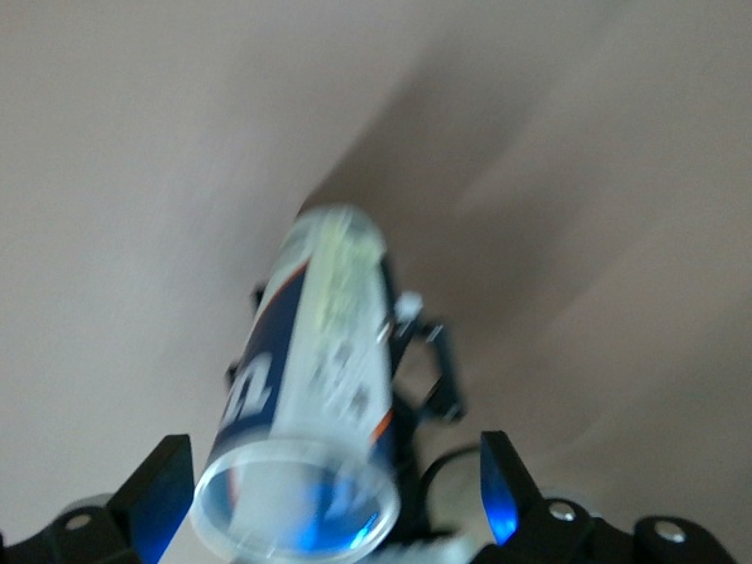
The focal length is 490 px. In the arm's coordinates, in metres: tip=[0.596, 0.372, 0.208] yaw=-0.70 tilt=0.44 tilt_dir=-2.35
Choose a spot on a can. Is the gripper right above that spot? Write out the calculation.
Can: pixel (343, 254)
Going straight down, the gripper lands at: (362, 189)
Gap right in the picture ≈ -0.008 m
Gap up in the picture ≈ -0.007 m
Picture right, in the arm's axes = (cos(yaw), sin(yaw)) = (cos(-0.70), sin(-0.70)) = (0.765, -0.644)
Picture up, in the arm's axes = (-sin(yaw), cos(yaw)) = (0.644, 0.765)
Move = gap right × picture right + gap up × picture up = -0.008 × (0.765, -0.644) + (-0.007) × (0.644, 0.765) = (-0.011, 0.000) m
Goal = tip + move = (0.596, 0.372) + (-0.011, 0.000) = (0.585, 0.372) m
Length of the move = √((-0.011)² + 0.000²) = 0.011 m
Lined up (within 0.02 m)? 0.011 < 0.02, so yes
